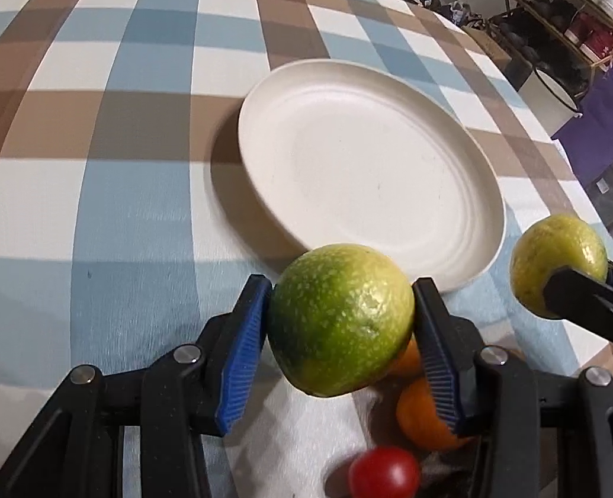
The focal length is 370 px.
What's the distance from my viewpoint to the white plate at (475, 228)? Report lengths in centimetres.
Approximately 24.4 cm.
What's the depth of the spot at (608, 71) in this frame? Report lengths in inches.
35.7 in, roughly.
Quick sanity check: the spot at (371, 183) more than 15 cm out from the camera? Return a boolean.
true
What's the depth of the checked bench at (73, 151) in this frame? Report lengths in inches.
The depth is 7.2 in.
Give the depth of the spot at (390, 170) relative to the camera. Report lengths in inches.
Maybe 9.9 in.
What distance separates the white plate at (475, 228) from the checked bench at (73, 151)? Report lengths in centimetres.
Roughly 27.4 cm in a straight line.
